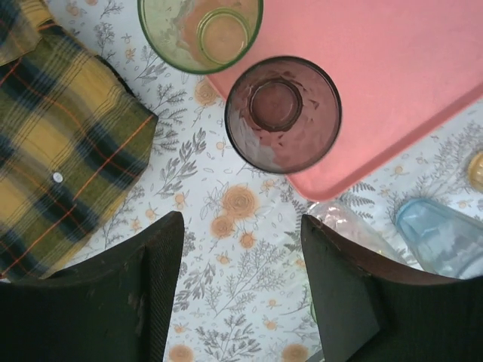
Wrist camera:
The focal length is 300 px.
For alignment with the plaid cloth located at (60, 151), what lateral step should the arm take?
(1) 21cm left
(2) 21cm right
1
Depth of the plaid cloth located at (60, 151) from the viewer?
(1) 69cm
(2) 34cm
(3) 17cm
2
